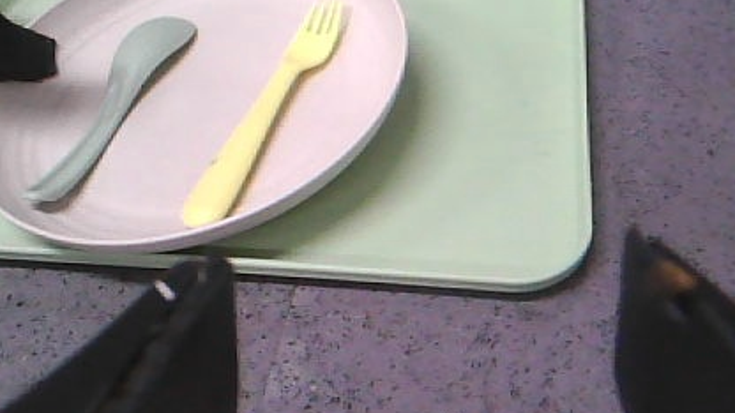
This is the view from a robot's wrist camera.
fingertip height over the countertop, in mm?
203 mm.
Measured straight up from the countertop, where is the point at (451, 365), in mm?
0 mm.
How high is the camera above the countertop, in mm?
300 mm.
